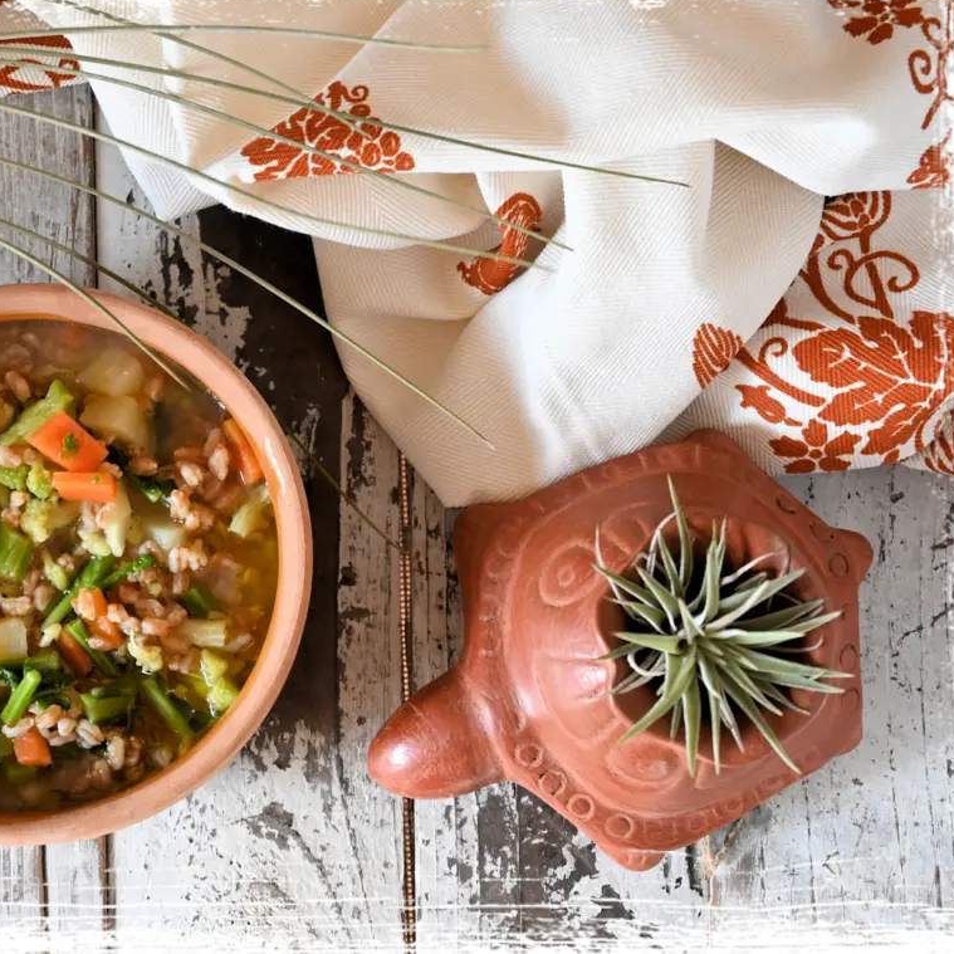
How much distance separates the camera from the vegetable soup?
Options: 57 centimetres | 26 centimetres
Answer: 57 centimetres
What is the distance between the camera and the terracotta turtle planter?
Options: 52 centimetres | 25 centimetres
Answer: 52 centimetres
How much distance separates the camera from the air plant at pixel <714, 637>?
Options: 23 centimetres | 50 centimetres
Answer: 50 centimetres
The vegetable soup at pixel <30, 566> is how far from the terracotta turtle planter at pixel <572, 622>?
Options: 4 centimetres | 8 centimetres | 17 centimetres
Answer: 17 centimetres
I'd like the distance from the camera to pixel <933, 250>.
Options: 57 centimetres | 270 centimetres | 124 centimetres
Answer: 57 centimetres
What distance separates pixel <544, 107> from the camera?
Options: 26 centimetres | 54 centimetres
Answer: 54 centimetres
